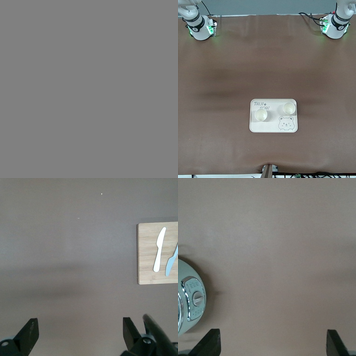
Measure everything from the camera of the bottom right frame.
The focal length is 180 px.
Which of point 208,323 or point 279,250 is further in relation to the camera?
point 208,323

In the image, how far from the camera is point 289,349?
58.1cm

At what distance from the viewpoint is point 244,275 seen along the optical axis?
1.873 feet

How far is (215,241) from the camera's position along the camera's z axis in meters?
0.571

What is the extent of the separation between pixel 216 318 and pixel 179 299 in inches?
6.80

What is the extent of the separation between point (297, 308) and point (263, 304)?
0.355 feet

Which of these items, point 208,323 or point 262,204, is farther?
point 208,323

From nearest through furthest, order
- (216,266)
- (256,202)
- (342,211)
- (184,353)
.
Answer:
(184,353) → (342,211) → (256,202) → (216,266)

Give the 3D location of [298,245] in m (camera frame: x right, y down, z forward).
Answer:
(0.095, -0.063, 0.530)

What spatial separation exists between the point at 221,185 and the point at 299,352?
0.574 metres

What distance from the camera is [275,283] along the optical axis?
21.99 inches

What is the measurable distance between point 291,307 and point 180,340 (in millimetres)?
404

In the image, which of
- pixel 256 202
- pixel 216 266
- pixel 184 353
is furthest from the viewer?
pixel 216 266

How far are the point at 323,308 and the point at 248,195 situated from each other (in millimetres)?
406

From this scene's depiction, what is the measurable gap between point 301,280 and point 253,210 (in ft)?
0.829

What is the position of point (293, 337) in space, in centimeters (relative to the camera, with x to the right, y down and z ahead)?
(8.6, 22.9, 57.4)

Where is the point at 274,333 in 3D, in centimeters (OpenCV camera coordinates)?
(2.6, 21.4, 58.2)

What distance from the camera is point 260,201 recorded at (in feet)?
1.743

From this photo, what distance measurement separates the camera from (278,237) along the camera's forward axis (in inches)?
21.14

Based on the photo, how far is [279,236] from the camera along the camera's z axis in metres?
0.536

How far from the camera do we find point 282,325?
57.4 cm

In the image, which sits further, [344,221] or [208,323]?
[208,323]

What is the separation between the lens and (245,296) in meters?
0.581
